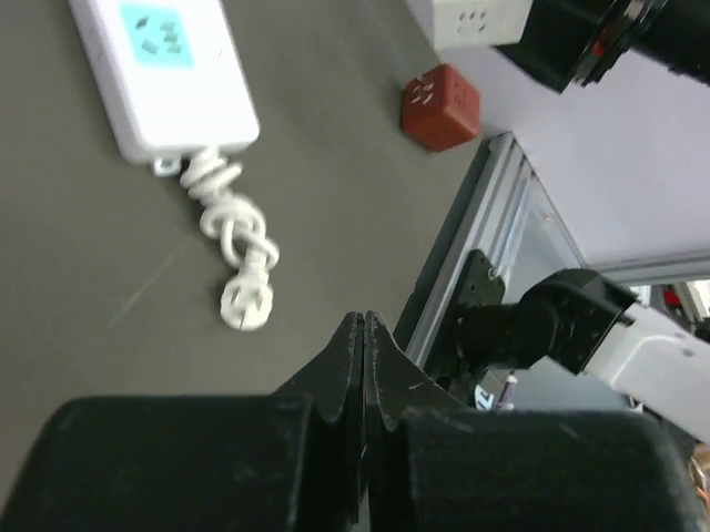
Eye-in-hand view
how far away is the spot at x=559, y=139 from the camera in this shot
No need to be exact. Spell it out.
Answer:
fifty-eight centimetres
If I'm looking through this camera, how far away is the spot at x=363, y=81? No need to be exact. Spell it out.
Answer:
forty centimetres
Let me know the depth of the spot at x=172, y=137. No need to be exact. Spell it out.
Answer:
twenty-four centimetres
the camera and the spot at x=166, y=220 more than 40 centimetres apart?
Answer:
no
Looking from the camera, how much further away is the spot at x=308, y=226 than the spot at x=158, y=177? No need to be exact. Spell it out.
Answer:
seven centimetres
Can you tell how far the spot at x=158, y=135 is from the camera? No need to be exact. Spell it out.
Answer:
twenty-three centimetres
